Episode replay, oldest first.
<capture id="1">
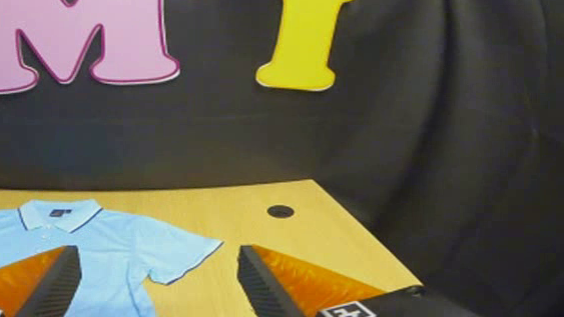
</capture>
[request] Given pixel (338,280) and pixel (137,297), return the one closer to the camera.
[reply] Pixel (338,280).
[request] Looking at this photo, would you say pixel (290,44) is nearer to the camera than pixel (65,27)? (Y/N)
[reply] N
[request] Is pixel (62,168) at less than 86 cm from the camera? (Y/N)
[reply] Y
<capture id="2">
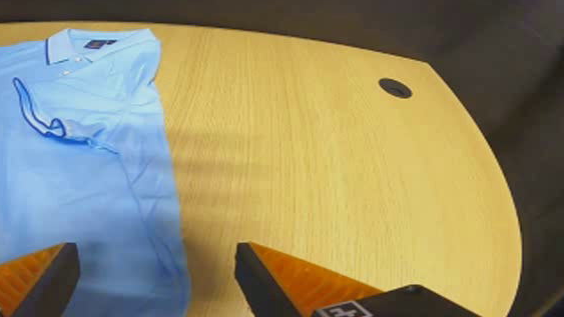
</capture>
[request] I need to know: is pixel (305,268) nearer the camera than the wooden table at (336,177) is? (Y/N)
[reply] Y
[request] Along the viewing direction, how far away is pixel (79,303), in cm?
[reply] Roughly 15.6 cm from the viewpoint.
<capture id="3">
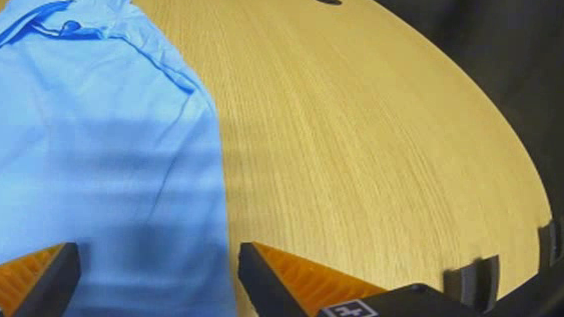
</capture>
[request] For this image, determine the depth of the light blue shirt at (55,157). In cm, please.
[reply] The depth is 18.6 cm.
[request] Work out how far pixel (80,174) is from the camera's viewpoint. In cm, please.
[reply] Its depth is about 18.6 cm.
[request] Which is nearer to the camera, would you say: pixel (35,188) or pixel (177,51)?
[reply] The nearer one is pixel (35,188).
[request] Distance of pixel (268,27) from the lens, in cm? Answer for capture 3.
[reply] Pixel (268,27) sits about 40.1 cm away.
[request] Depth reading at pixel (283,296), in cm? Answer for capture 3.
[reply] 10.5 cm from the camera.
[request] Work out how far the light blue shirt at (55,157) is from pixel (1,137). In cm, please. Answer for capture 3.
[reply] 6.7 cm
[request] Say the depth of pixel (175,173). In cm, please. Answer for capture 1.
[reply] Roughly 65.5 cm from the viewpoint.
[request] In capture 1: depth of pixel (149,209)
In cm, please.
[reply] 59.2 cm, roughly.
